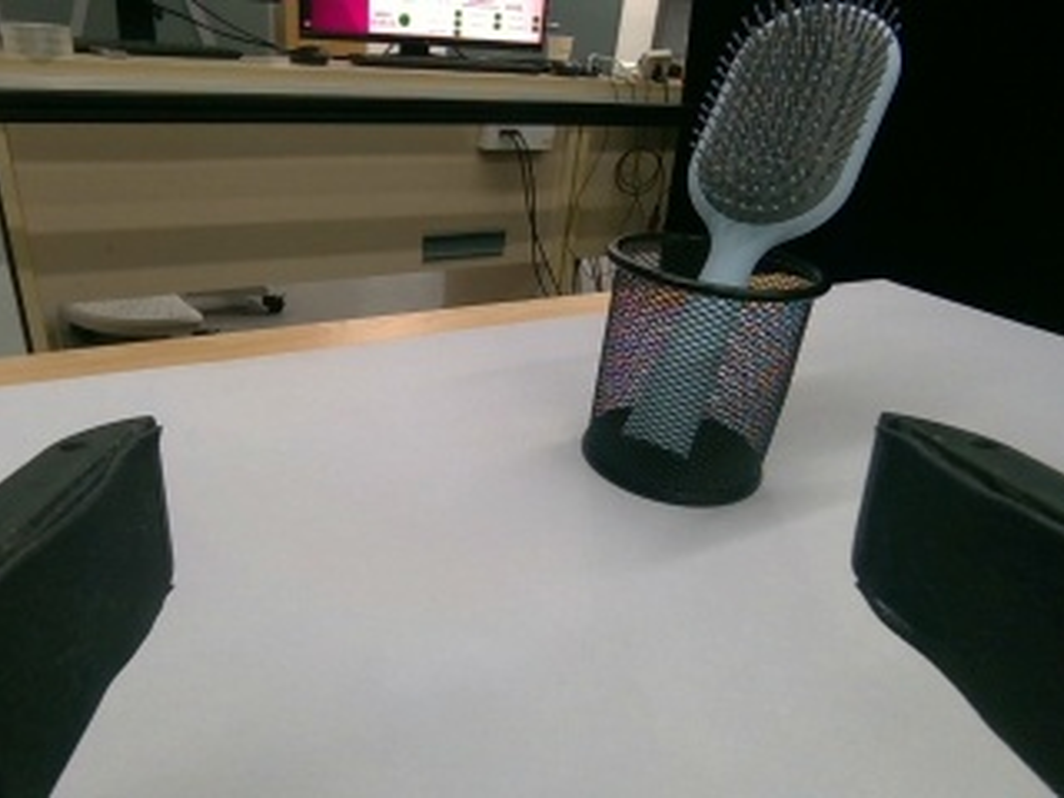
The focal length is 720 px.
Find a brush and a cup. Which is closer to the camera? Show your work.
Brush: pixel (812, 68), depth ≈ 30.7 cm
Cup: pixel (703, 340), depth ≈ 27.7 cm
Comparison: 27.7 < 30.7
Closer: cup
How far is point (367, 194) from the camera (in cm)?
148.8
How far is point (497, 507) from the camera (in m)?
0.30
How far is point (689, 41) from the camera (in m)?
1.35
